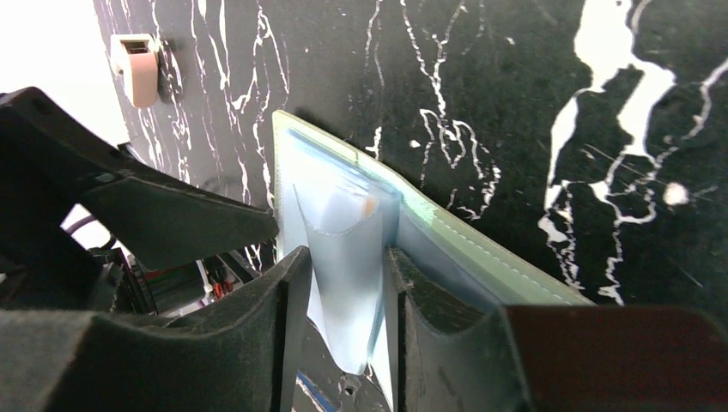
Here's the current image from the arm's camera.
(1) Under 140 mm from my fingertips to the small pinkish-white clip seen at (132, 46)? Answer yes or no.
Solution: No.
